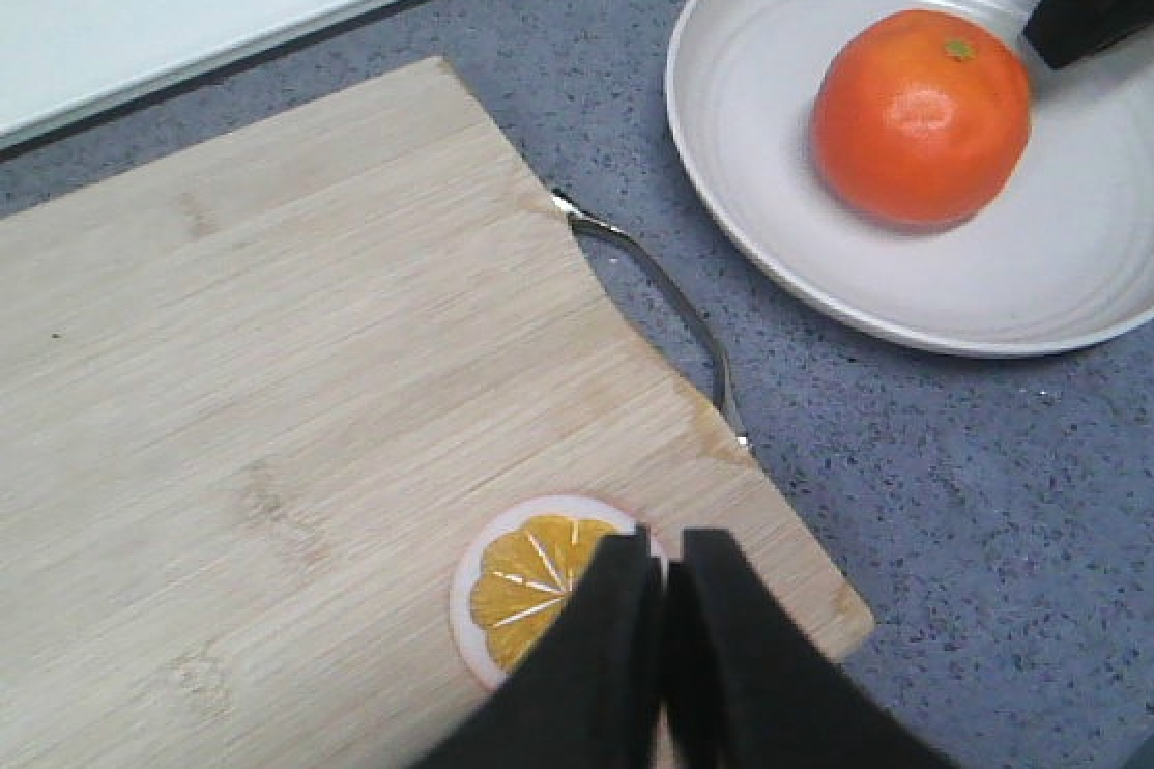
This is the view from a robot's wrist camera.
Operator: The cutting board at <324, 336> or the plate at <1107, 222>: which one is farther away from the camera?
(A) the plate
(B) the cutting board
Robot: (A) the plate
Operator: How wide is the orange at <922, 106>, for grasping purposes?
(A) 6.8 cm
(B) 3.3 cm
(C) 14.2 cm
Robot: (A) 6.8 cm
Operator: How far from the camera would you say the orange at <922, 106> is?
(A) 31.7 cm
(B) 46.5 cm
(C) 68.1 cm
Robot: (A) 31.7 cm
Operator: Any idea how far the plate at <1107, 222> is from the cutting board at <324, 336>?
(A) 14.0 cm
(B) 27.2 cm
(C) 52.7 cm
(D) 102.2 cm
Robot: (B) 27.2 cm
